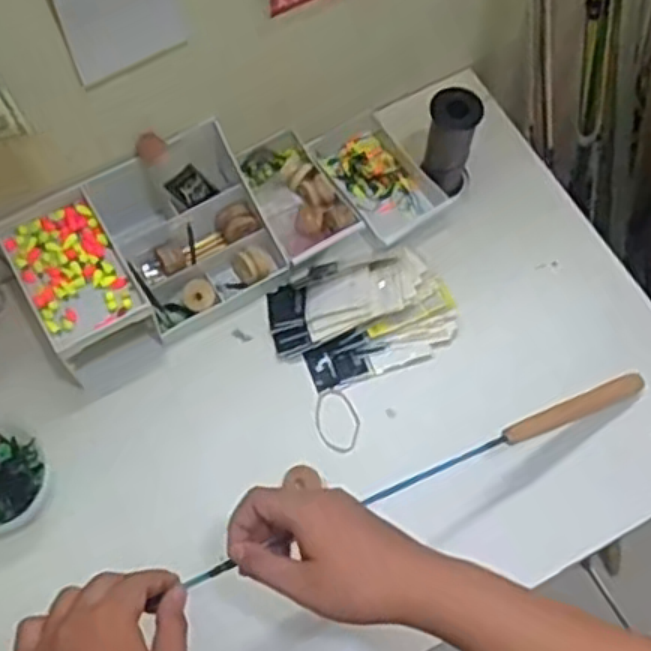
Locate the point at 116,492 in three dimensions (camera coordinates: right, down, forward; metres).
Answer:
(-0.183, 0.146, 0.756)

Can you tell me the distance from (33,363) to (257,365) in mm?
214

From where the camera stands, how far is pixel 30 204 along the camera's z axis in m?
0.783

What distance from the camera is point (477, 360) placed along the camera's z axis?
0.843 meters

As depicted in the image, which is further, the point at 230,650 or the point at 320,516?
the point at 230,650

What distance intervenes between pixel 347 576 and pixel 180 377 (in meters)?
0.331

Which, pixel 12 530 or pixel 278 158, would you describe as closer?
pixel 12 530

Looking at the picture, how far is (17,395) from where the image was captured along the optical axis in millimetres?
811

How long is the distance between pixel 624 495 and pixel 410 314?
25.3cm

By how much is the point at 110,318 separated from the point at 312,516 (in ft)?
0.963

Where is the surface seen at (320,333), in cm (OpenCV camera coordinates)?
(-0.5, 0.8, 82.2)

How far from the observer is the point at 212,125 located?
2.683 ft

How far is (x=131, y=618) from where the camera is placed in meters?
0.506

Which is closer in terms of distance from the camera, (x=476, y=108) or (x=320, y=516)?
(x=320, y=516)

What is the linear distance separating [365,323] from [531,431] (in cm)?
18.4

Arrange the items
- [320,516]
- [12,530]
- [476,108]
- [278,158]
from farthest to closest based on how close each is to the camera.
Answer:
[278,158]
[476,108]
[12,530]
[320,516]

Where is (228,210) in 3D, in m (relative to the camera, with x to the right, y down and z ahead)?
(-0.095, -0.113, 0.859)

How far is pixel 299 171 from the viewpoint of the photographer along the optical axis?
2.860 ft

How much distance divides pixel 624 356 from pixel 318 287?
11.69 inches

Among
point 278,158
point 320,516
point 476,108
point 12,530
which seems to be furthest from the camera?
point 278,158

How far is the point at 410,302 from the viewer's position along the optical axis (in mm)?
815

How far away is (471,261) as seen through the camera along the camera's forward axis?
87.7cm

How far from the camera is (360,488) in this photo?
795 mm
